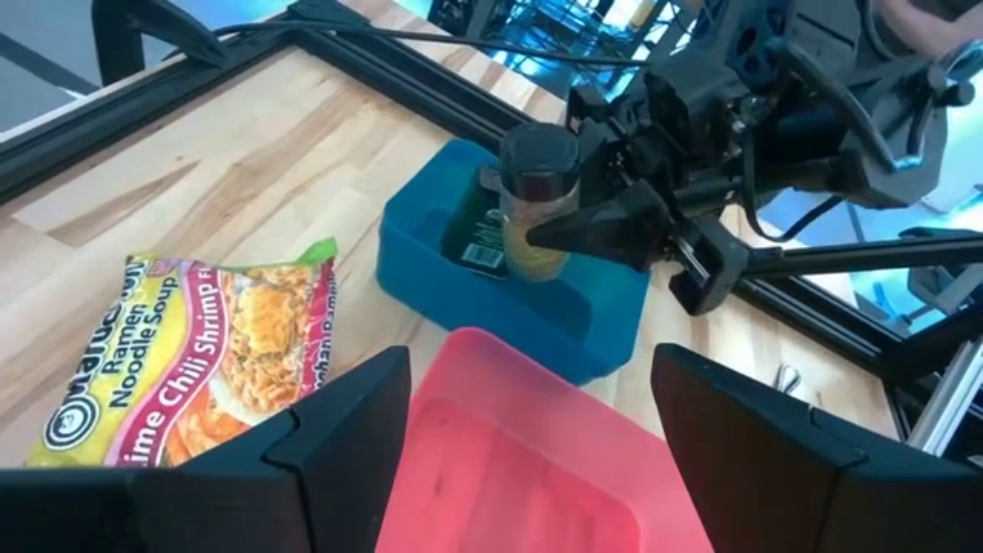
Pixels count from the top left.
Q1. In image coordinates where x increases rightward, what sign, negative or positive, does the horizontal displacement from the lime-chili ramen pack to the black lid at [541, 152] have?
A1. Positive.

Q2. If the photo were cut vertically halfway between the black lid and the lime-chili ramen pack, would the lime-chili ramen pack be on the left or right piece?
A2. Left.

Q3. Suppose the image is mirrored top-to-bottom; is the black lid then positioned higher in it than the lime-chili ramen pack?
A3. No.

